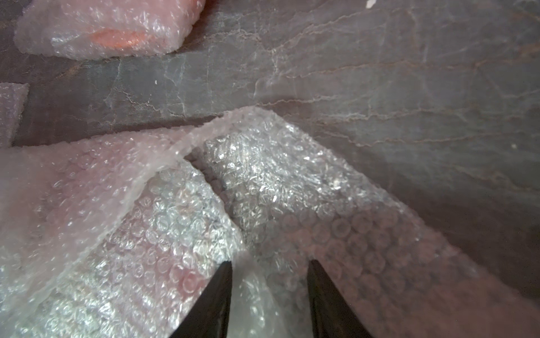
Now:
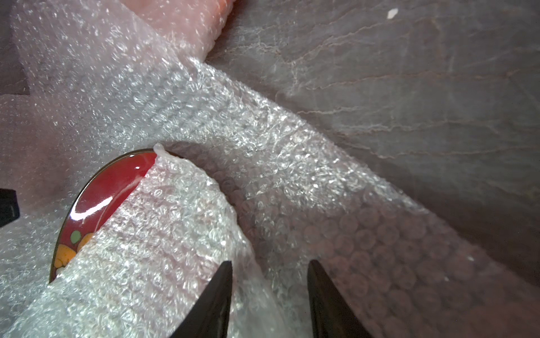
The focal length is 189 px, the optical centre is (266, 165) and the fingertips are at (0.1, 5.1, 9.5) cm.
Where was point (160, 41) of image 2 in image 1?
[130, 23]
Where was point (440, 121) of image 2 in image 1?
[414, 110]
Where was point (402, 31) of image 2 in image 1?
[379, 21]
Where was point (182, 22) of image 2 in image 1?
[155, 3]
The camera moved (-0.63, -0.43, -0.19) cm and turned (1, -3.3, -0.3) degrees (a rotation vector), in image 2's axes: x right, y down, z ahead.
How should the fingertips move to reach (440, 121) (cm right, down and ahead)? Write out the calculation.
Same point in image 1: (414, 110)
Lens distortion: small
Without the rotation = (414, 110) rotated by (-1, 3.3, 0.3) degrees = (432, 112)
Disparity in y = 112 - 121 = -9 px, too small to triangulate
Depth: about 10.7 cm
Right of the camera: about 9.9 cm
Down from the camera: about -2.3 cm
Offset = (right, down, depth) - fingertips = (9.9, -2.3, 10.7) - (0.1, 5.1, 9.5) = (9.8, -7.4, 1.2) cm
Between the fingers? no
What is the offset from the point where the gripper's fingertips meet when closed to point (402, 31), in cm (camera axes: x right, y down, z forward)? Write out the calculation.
Same point in image 1: (379, 21)
Lens distortion: small
Without the rotation = (379, 21) rotated by (-1, 3.3, 0.3) degrees = (393, 22)
Disparity in x = 393 - 402 = -9 px, too small to triangulate
Depth: about 12.2 cm
Right of the camera: about 8.8 cm
Down from the camera: about -8.1 cm
Offset = (right, down, depth) - fingertips = (8.8, -8.1, 12.2) - (0.1, 5.1, 9.5) = (8.7, -13.2, 2.7) cm
Between the fingers? no
